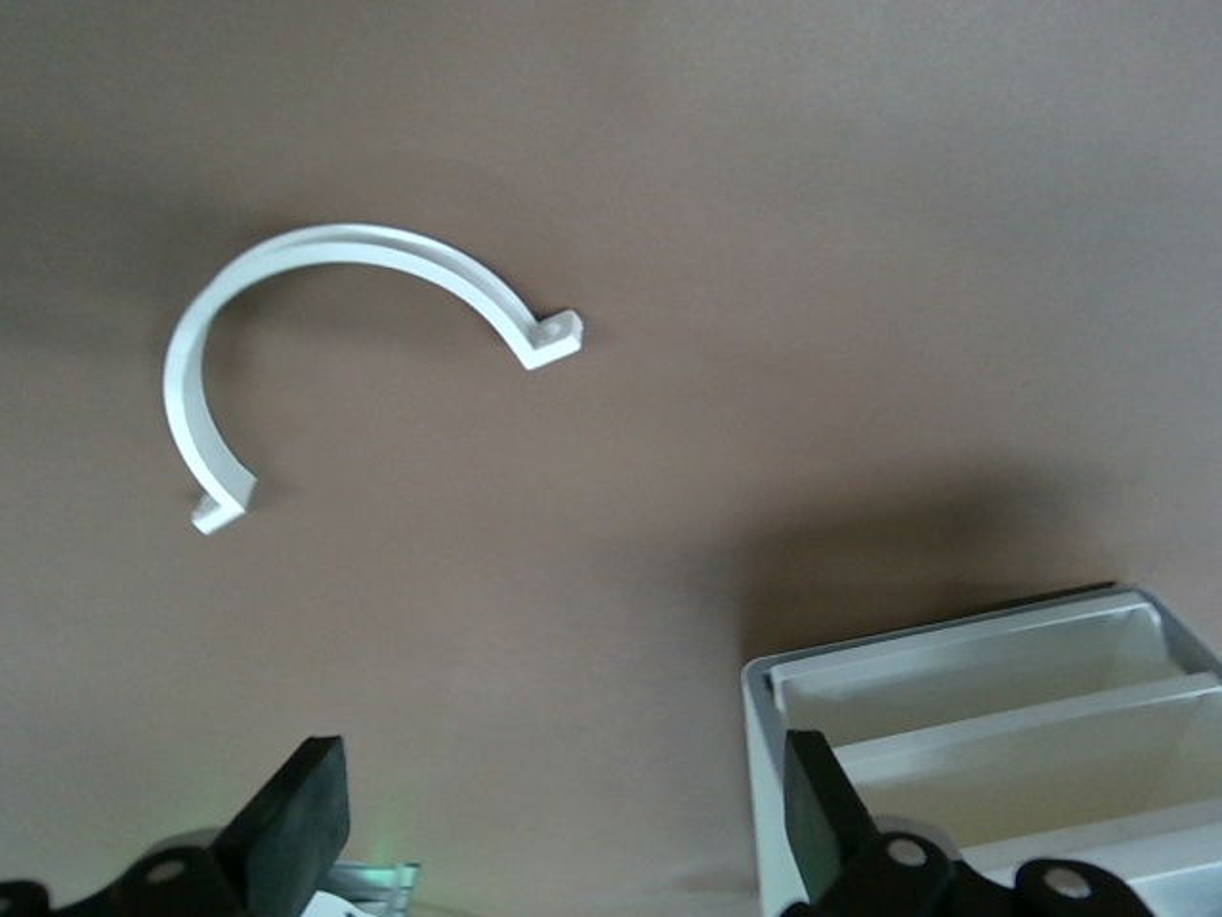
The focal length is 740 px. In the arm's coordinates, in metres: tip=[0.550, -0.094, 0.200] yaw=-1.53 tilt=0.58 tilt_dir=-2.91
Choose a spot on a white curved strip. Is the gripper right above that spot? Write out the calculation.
White curved strip: at (346, 243)
Where the gripper would land: (533, 353)
Gap right in the picture ≈ -0.067 m
Gap up in the picture ≈ 0.047 m
Picture right, in the arm's axes = (cos(yaw), sin(yaw)) = (cos(-1.53), sin(-1.53)) = (0.041, -0.999)
Picture up, in the arm's axes = (-sin(yaw), cos(yaw)) = (0.999, 0.041)
Move = gap right × picture right + gap up × picture up = -0.067 × (0.041, -0.999) + 0.047 × (0.999, 0.041) = (0.044, 0.069) m
New position = tip + move = (0.550, -0.094) + (0.044, 0.069) = (0.594, -0.025) m
Distance to move = √(0.044² + 0.069²) = 0.082 m
Lined up (within 0.02 m)? 0.082 ≥ 0.02, so no
